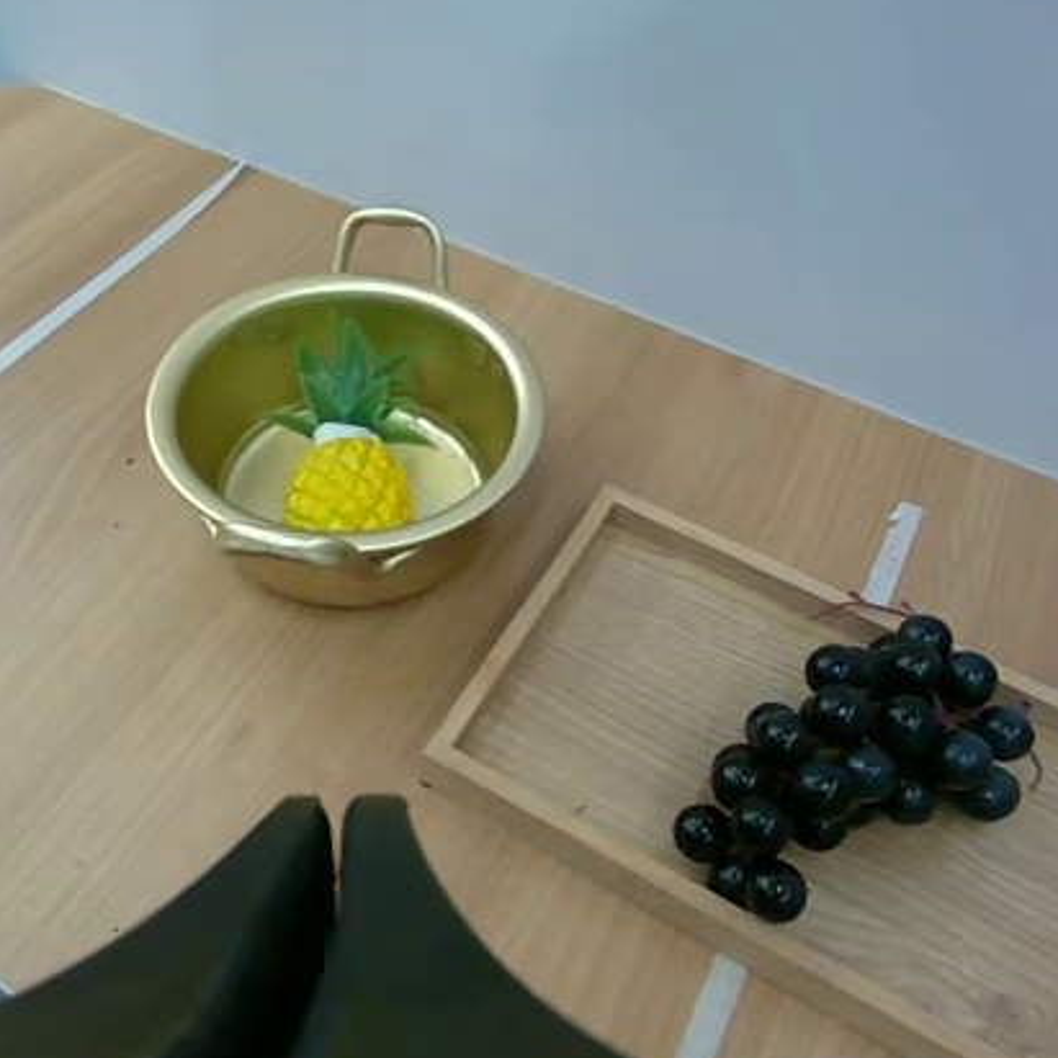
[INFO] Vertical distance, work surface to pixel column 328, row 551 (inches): 3.5
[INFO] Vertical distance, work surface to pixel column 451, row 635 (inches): 0.0
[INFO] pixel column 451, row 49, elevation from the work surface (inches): 4.5
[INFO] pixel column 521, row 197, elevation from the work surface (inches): 1.8
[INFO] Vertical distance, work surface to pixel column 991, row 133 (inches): 6.0
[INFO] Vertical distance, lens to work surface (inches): 14.4
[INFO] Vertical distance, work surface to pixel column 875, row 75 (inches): 6.4
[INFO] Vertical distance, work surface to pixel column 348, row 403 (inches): 2.0
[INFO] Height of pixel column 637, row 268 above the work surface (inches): 1.1
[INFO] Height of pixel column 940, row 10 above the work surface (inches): 7.5
